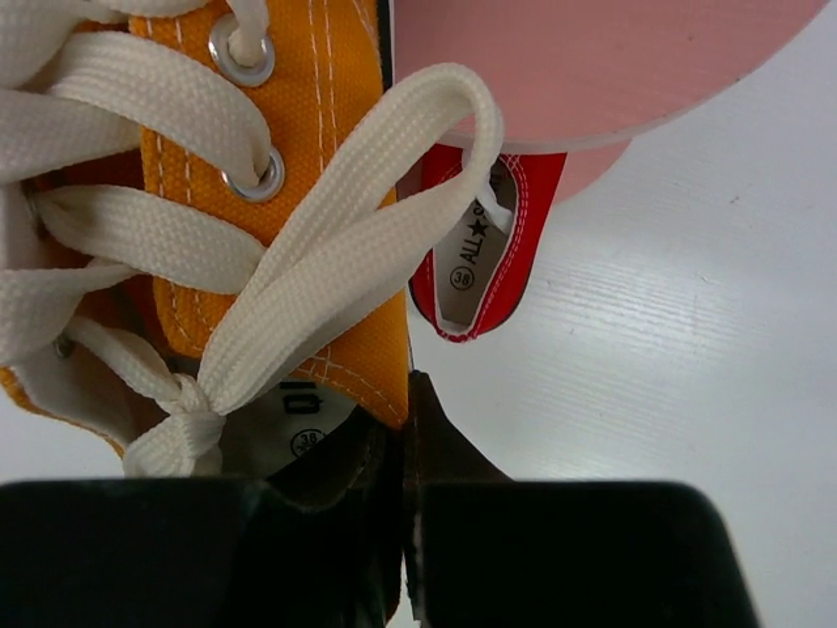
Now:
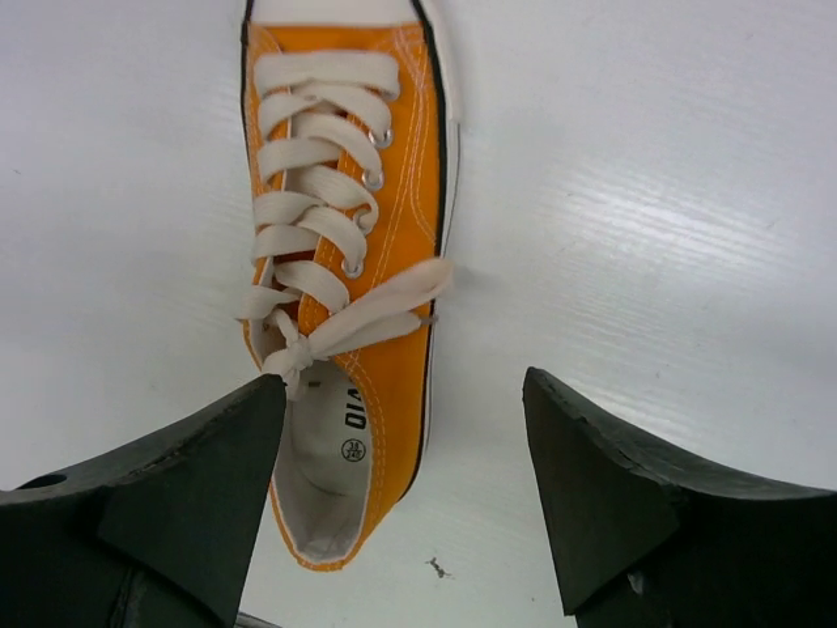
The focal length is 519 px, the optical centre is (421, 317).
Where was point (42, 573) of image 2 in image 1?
on the gripper
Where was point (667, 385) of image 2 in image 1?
out of view
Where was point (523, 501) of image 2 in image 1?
out of view
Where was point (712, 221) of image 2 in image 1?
hidden
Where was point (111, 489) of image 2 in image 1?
on the gripper
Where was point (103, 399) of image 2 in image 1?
out of view
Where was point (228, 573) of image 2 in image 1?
on the gripper
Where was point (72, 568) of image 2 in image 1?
on the gripper
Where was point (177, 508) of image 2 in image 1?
on the gripper
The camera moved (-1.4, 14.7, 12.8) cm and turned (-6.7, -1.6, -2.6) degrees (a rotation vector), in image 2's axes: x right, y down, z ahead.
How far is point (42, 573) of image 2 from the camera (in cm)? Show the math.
In image 1: it moves with the camera, so can't triangulate
Depth ≈ 5.7 cm
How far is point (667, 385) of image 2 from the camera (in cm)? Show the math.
In image 1: out of view, so can't triangulate
Depth ≈ 23.5 cm
